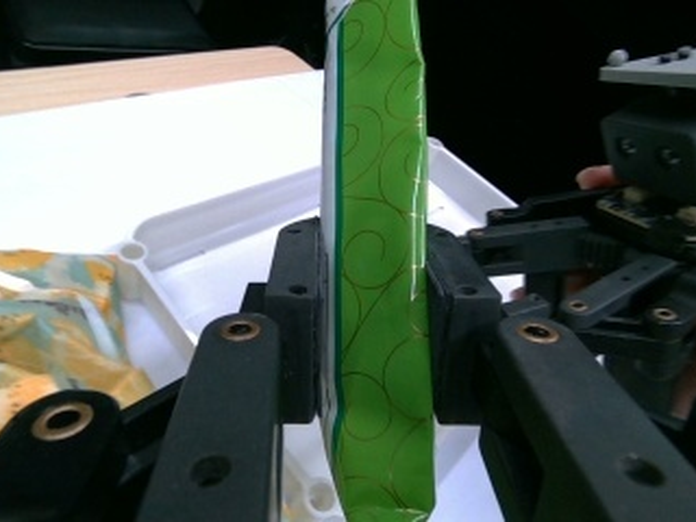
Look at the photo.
Point 238,92 appears at a camera distance of 480 mm.
Point 662,185 and point 118,473 sit about 195 mm from each other.
From where the picture was taken, point 677,262 is about 164 mm away.
Point 183,181 appears at a camera distance of 367 mm.
